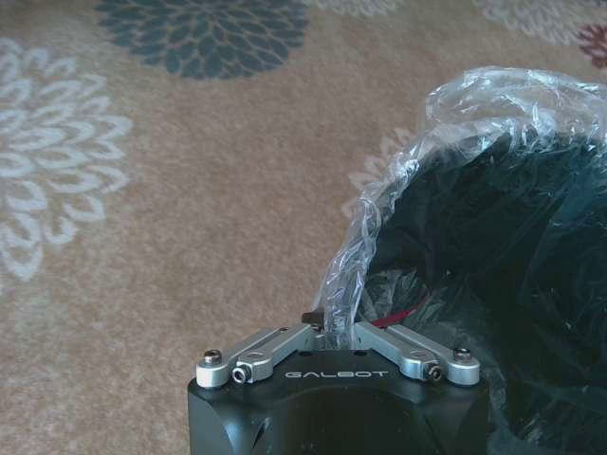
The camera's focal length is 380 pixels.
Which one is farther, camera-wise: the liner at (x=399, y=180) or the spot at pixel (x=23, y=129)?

spot at pixel (x=23, y=129)

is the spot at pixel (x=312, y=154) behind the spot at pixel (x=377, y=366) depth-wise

yep

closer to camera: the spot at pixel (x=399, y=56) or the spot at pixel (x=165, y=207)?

spot at pixel (x=165, y=207)

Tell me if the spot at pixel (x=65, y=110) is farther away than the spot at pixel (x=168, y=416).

yep

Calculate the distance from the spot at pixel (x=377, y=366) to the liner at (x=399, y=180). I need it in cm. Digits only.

8.8

